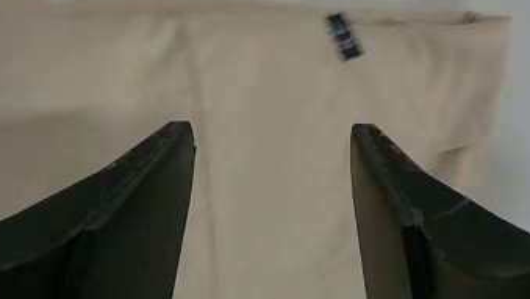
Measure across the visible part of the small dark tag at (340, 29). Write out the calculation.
True span ≈ 2.4 cm
Opposite edges: (333, 14), (353, 58)
Apparent span = √((353 − 333)² + (58 − 14)²) = 48 px
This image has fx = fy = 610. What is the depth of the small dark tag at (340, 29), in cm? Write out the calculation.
Depth = focal length × true span / apparent span = 610 × 2.4 / 48 = 30.5 cm
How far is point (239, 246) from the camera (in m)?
0.275
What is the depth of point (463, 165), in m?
0.348
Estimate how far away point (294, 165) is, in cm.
28.6
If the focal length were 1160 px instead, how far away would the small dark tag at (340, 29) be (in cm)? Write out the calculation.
Depth = focal length × true span / apparent span = 1160 × 2.4 / 48 = 58.0 cm
